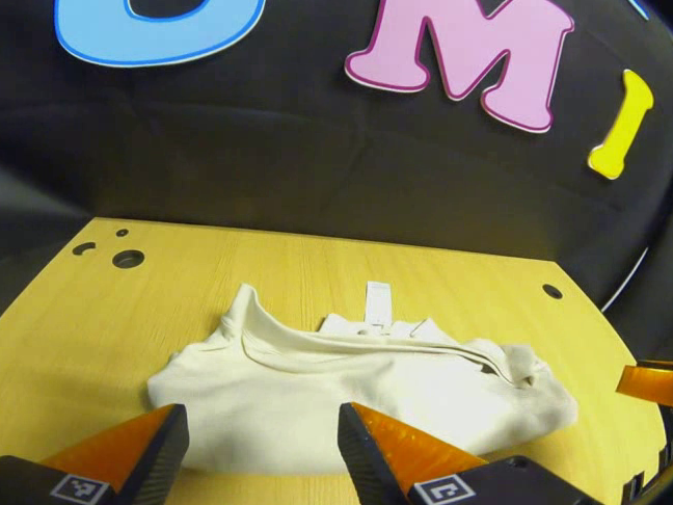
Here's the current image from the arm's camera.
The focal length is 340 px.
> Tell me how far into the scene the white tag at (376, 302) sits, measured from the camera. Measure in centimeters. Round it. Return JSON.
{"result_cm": 49}
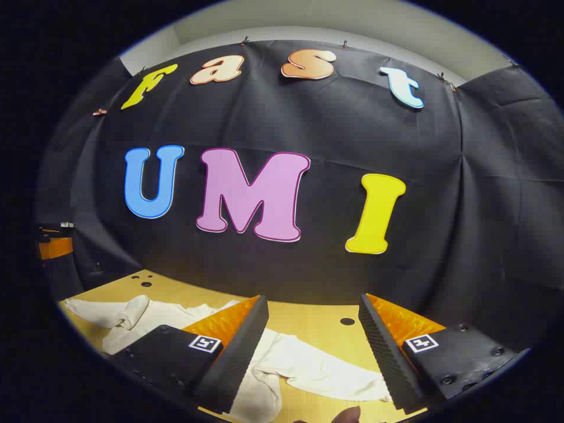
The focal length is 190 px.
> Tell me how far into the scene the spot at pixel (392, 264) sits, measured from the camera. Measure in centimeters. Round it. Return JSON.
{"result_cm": 60}
